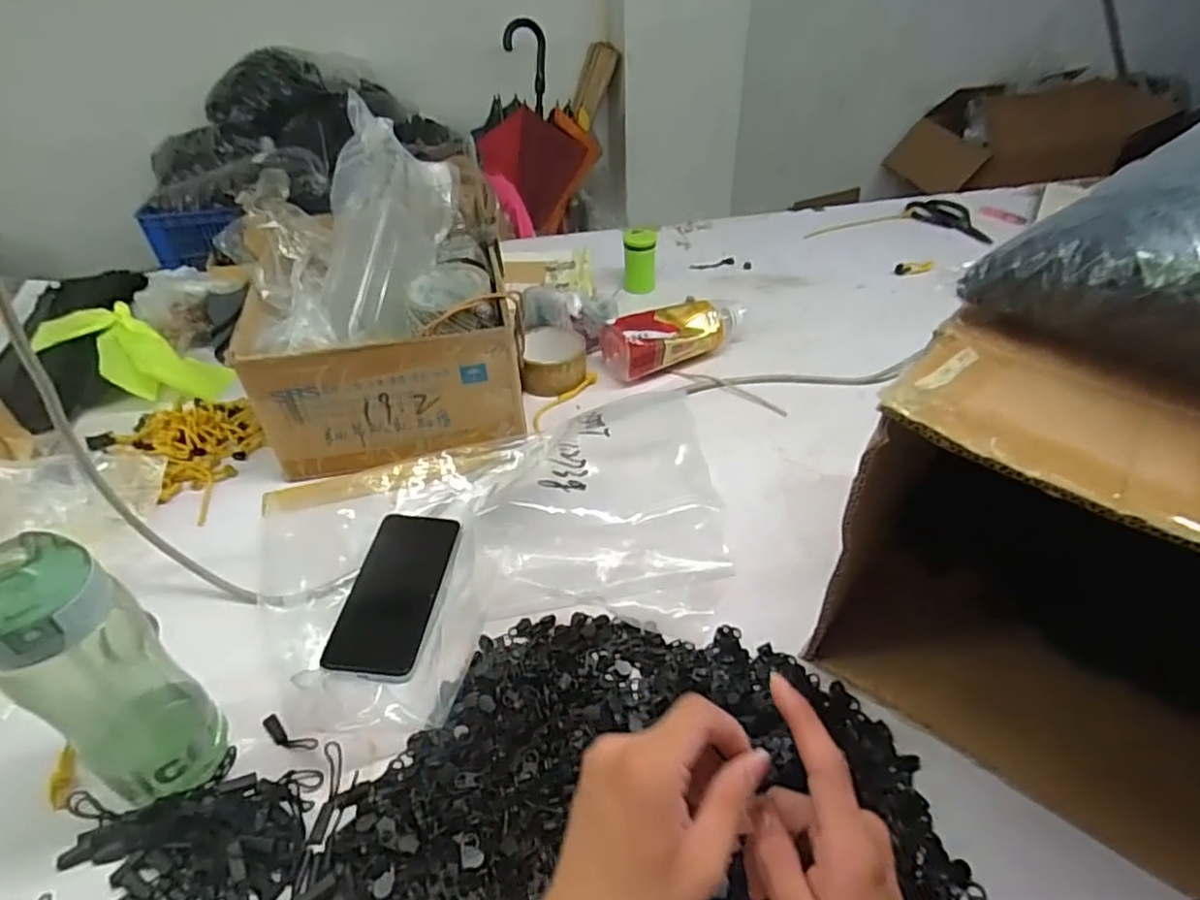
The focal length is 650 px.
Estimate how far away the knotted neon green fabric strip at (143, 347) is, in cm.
84.4
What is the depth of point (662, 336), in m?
0.783
